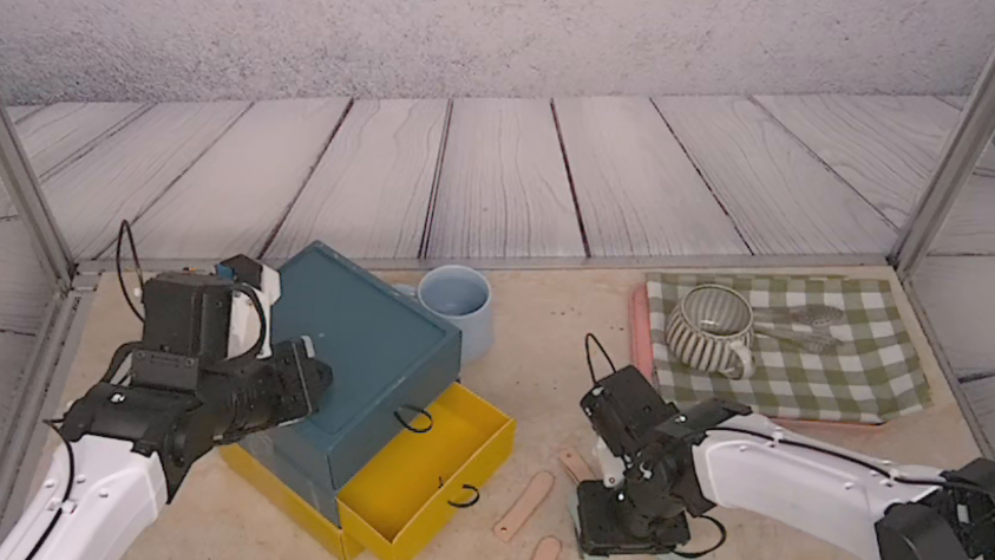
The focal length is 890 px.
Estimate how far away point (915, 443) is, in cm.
104.6
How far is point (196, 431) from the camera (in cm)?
60.3
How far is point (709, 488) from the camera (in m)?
0.67
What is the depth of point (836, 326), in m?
1.14
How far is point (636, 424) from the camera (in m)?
0.76
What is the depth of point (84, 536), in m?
0.50
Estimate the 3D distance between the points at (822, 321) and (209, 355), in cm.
83.3
